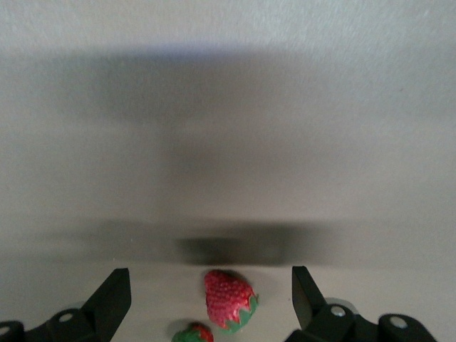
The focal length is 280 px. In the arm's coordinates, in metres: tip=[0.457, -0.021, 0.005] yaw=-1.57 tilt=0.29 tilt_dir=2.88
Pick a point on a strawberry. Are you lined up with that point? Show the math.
Strawberry: pixel (231, 299)
Going straight down, the gripper lands at: (214, 257)
Offset right in the picture ≈ 0.012 m
Offset up in the picture ≈ -0.015 m
Picture right, in the arm's axes = (cos(yaw), sin(yaw)) = (cos(-1.57), sin(-1.57)) = (0.001, -1.000)
Picture up, in the arm's axes = (-sin(yaw), cos(yaw)) = (1.000, 0.001)
Move = offset right * picture right + offset up * picture up = 0.012 * (0.001, -1.000) + (-0.015) * (1.000, 0.001) = (-0.015, -0.012) m
New position = tip + move = (0.457, -0.021) + (-0.015, -0.012) = (0.442, -0.033) m
Distance to move = sqrt((-0.015)^2 + (-0.012)^2) = 0.019 m
Lined up (within 0.02 m)? 0.019 < 0.02, so yes
